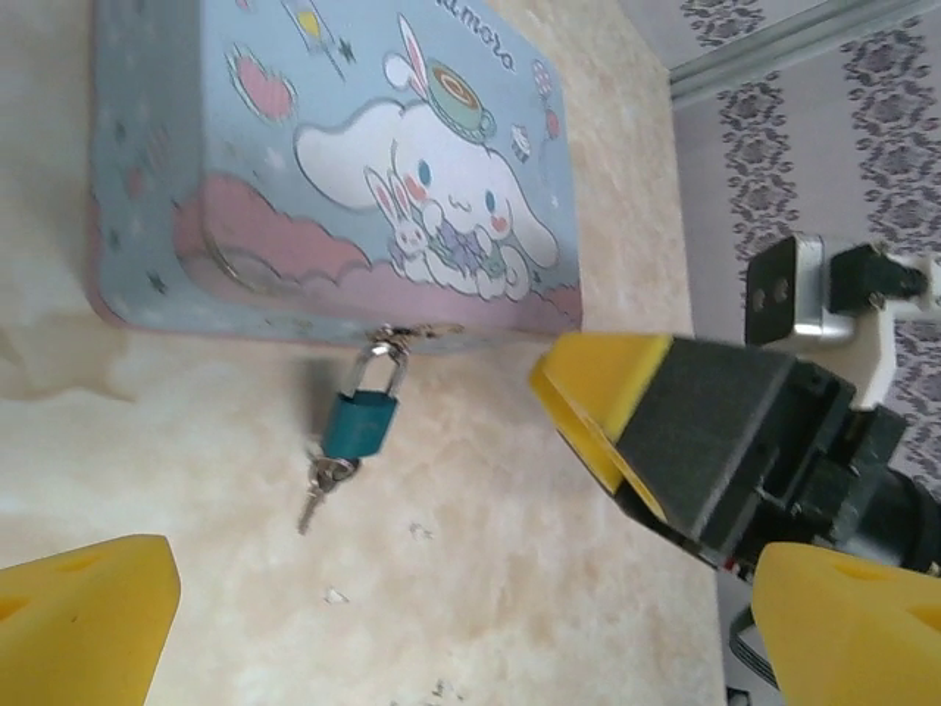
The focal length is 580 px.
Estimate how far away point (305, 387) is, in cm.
22.5
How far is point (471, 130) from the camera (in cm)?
20.3
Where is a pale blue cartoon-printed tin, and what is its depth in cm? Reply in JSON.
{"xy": [325, 169], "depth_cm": 14.8}
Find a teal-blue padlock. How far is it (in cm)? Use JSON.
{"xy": [360, 415], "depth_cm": 20.9}
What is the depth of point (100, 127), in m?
0.169
